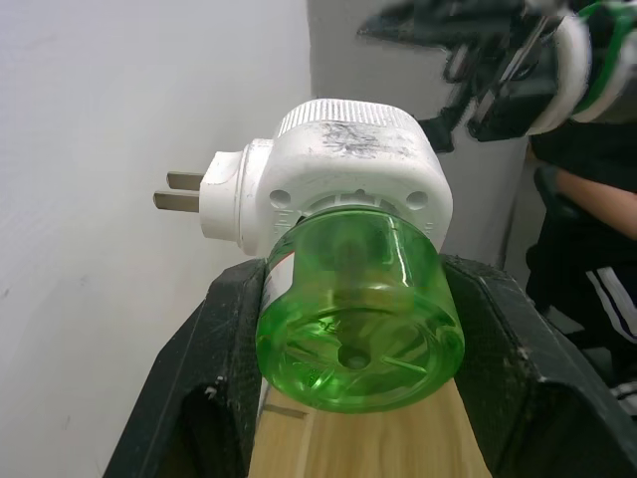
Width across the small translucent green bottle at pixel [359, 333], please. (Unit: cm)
3.6 cm
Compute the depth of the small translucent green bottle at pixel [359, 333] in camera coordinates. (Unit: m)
0.071 m
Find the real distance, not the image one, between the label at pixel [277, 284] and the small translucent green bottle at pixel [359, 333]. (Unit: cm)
1.9 cm
